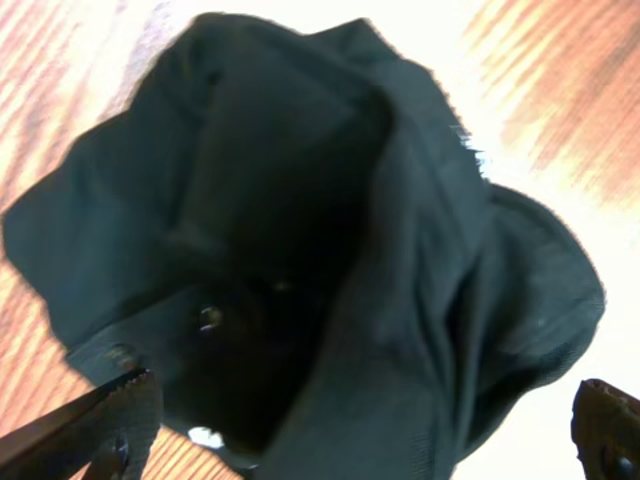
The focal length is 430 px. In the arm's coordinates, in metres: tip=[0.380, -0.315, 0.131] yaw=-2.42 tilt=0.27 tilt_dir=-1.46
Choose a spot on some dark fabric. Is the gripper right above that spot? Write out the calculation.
Dark fabric: pixel (278, 199)
Spot straight below the gripper: (344, 314)
Gap right in the image ≈ -0.021 m
Gap up in the image ≈ 0.034 m
Image right, in the arm's axes = (cos(yaw), sin(yaw)) = (cos(-2.42), sin(-2.42)) = (-0.751, -0.661)
Image up, in the arm's axes = (-sin(yaw), cos(yaw)) = (0.661, -0.751)
Move = gap right * image right + gap up * image up = -0.021 * (-0.751, -0.661) + 0.034 * (0.661, -0.751) = (0.038, -0.012) m
Target = tip + move = (0.380, -0.315) + (0.038, -0.012) = (0.418, -0.327) m
Distance to move = sqrt(0.038^2 + (-0.012)^2) = 0.040 m
Lined up (within 0.02 m)? 0.040 >= 0.02, so no
